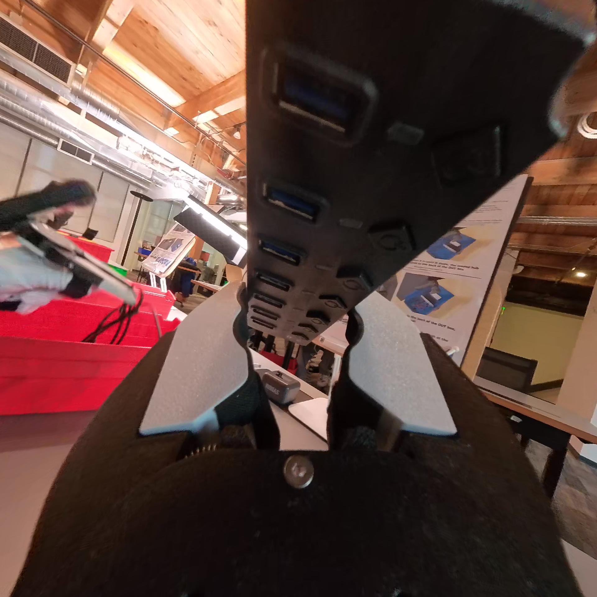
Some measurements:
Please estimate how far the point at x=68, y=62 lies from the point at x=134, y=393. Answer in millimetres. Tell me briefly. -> Going straight from the point at x=68, y=62 to the point at x=134, y=393 covers 5060 millimeters.
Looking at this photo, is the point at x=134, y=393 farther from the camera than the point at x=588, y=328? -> no
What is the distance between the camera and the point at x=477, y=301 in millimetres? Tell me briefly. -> The distance from the camera to the point at x=477, y=301 is 420 millimeters.
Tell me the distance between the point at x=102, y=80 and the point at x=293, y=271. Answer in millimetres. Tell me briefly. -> The real-world distance between the point at x=102, y=80 and the point at x=293, y=271 is approximately 5807 millimeters.
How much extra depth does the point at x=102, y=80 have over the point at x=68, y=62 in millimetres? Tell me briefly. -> With the point at x=68, y=62 set to zero depth, the point at x=102, y=80 sits at 724 millimeters.
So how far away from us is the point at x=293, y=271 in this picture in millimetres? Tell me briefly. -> In this image, the depth of the point at x=293, y=271 is roughly 88 millimeters.
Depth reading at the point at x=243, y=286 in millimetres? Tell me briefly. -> Along the camera's viewing axis, the point at x=243, y=286 is 119 millimeters out.
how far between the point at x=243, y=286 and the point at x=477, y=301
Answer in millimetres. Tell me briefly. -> The distance of the point at x=243, y=286 from the point at x=477, y=301 is about 444 millimeters.
